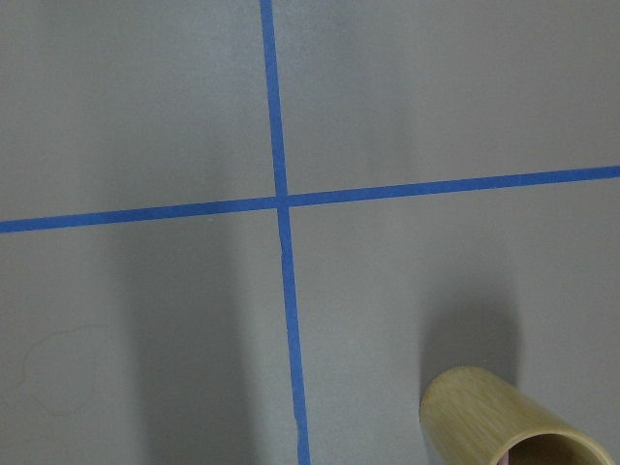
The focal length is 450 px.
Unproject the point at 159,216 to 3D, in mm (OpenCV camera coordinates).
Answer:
(-127, -12, 374)

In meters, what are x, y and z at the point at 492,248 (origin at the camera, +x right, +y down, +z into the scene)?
(0.152, 0.015, 0.376)

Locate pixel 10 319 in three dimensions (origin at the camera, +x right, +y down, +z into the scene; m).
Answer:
(-0.251, 0.074, 0.372)

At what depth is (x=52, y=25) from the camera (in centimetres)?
37.7

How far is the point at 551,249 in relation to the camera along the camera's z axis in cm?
37.6

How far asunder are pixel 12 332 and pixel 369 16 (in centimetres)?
40.0

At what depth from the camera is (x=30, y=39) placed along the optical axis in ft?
1.24

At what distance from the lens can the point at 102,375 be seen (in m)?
0.37

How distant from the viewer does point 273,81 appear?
1.237 ft

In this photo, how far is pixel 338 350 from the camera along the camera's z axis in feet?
1.22

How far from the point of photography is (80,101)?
1.232ft

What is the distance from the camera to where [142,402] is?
371 mm

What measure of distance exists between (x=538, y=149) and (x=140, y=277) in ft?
1.15

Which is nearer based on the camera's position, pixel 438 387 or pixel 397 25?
pixel 438 387

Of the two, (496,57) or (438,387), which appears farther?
(496,57)

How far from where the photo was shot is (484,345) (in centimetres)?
37.4

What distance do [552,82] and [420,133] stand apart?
0.12 m

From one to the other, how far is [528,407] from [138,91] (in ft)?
1.23

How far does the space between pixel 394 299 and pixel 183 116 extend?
234 millimetres

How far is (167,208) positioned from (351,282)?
0.17 m
